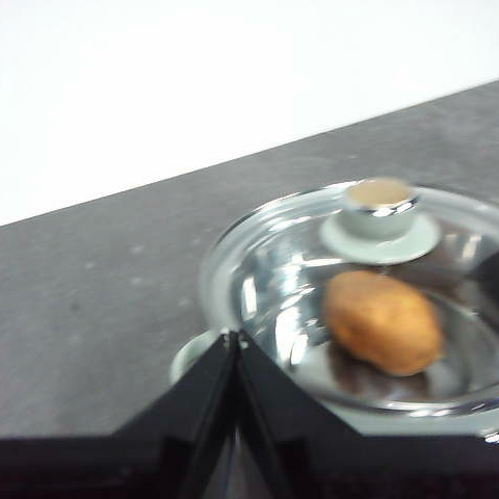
the potato near 379,317 aperture needed: 0.07 meters.
the lid near 477,255 / the potato near 379,317 distance: 0.10 meters.
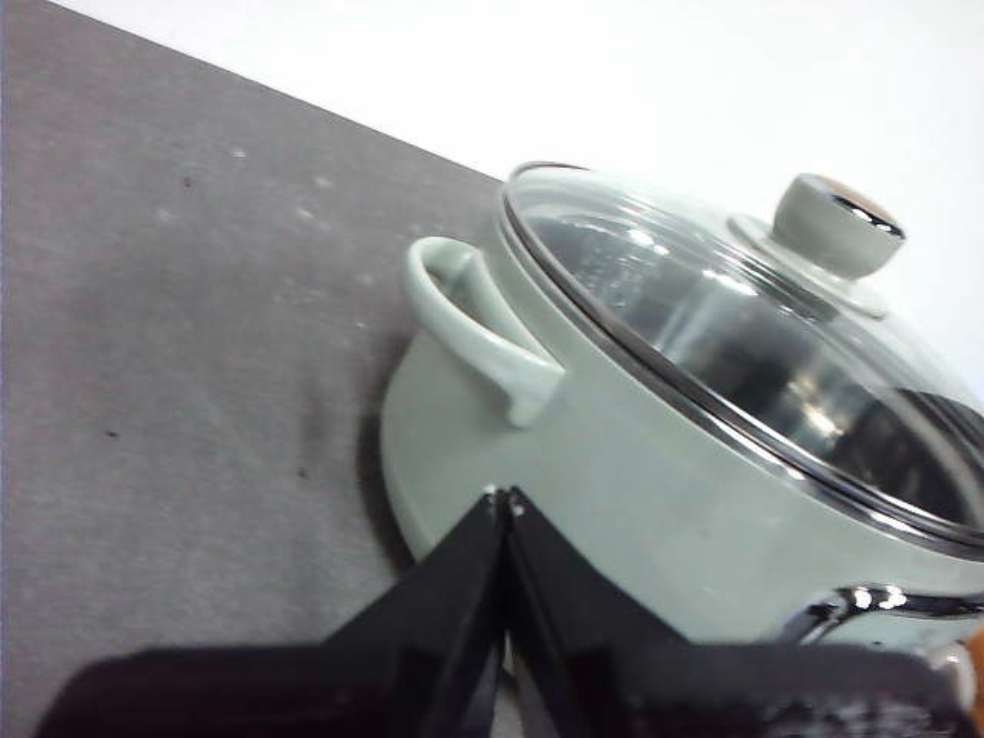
the knob near 824,222 aperture needed: 0.04 meters.
the pot near 684,372 / the knob near 824,222 distance: 0.11 meters.
